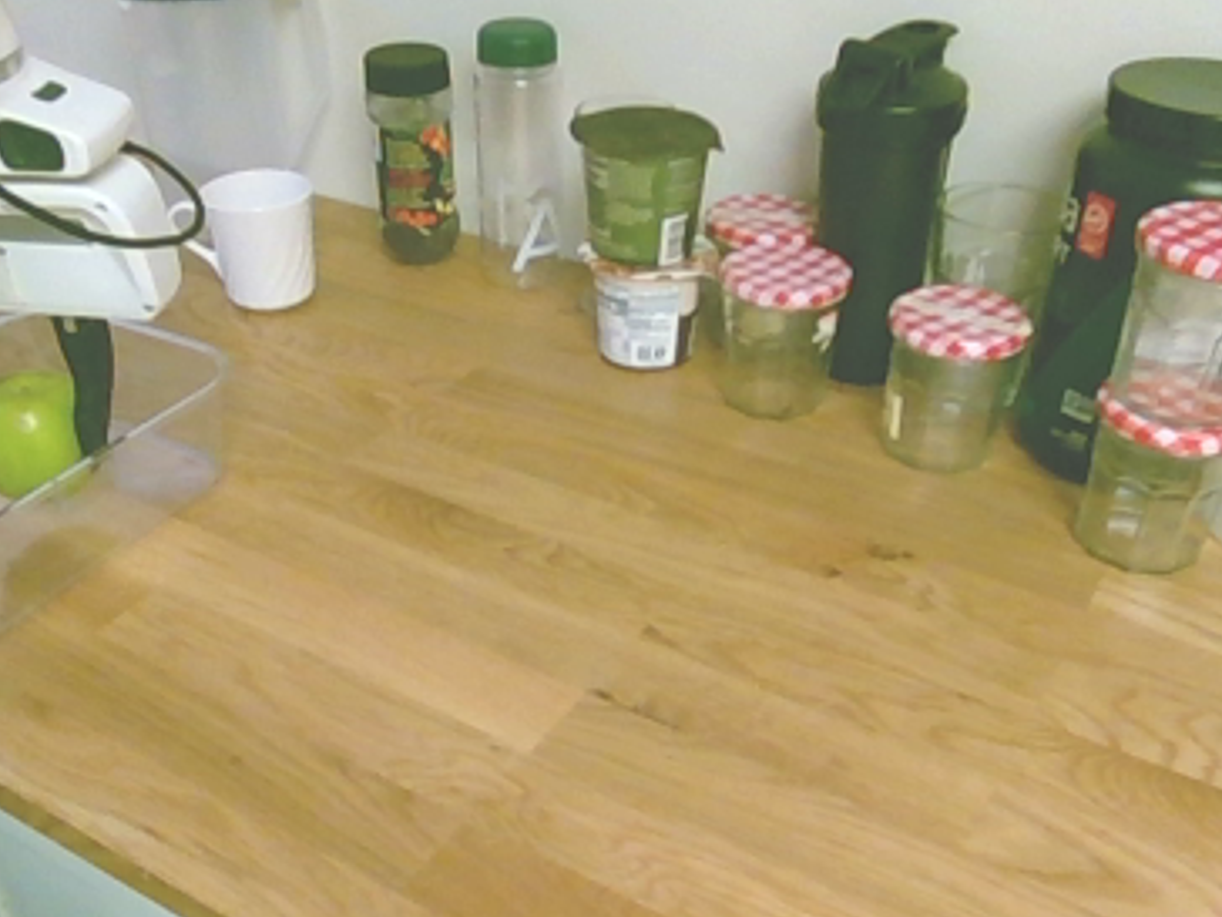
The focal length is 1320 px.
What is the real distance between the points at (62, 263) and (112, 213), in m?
0.046
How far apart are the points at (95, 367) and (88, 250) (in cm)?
7.6
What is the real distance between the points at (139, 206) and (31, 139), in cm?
5.7
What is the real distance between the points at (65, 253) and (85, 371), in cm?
7.0
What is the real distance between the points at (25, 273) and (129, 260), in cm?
6.0
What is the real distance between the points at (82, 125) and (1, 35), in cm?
5.2
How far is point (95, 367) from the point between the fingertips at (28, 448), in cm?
7.8
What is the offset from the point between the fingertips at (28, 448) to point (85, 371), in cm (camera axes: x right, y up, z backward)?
5.0, 3.5, 4.9
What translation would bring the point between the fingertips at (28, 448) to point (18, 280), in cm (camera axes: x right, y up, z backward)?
3.0, 7.4, 8.6
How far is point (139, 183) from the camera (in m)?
0.647
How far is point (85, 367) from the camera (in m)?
0.699
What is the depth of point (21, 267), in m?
0.659
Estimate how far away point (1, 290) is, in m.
0.668
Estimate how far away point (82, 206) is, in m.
0.630
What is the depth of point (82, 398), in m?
0.711
